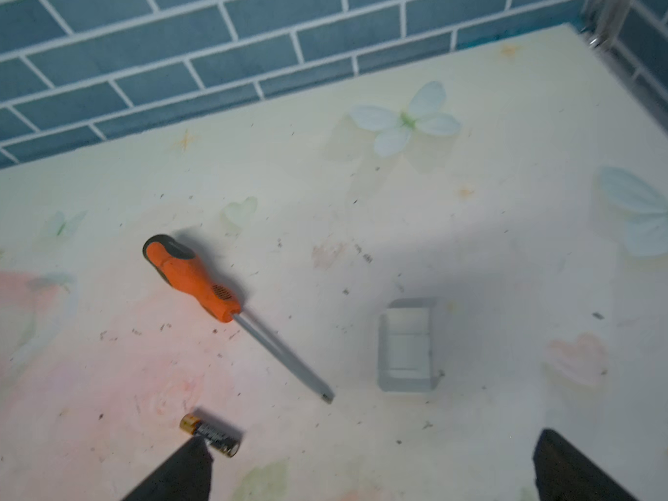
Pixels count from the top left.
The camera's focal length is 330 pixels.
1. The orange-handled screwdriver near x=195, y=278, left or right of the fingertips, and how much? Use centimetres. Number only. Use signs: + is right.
-13.2
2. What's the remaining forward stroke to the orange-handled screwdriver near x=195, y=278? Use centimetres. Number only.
16.5
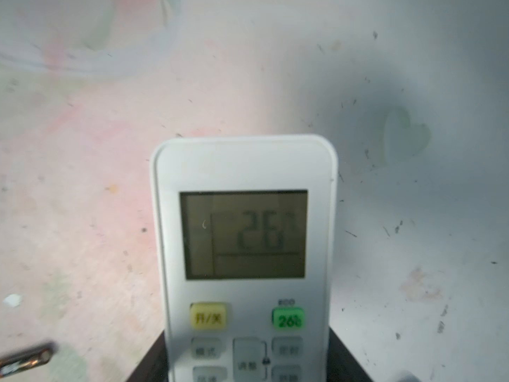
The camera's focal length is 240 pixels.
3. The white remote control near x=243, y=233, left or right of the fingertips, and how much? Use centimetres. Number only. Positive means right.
0.1
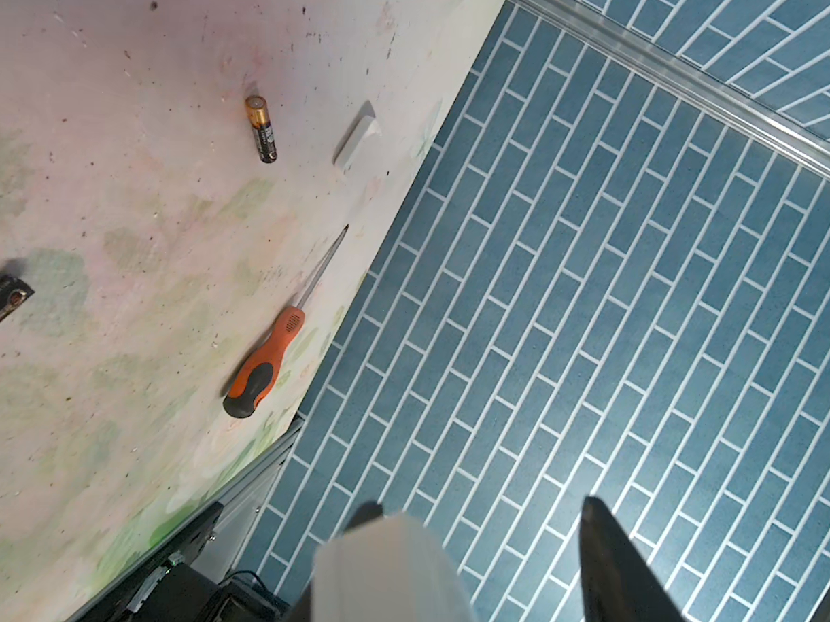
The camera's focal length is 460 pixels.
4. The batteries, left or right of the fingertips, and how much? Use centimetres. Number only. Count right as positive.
-12.2
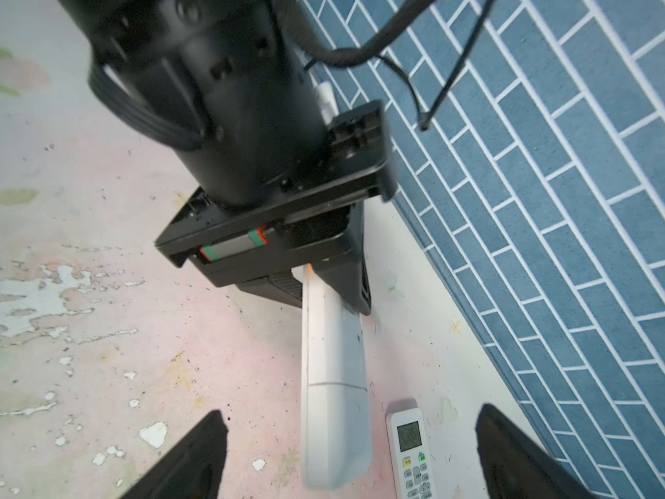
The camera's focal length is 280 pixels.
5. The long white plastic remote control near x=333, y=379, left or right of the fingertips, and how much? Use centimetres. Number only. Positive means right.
-0.5
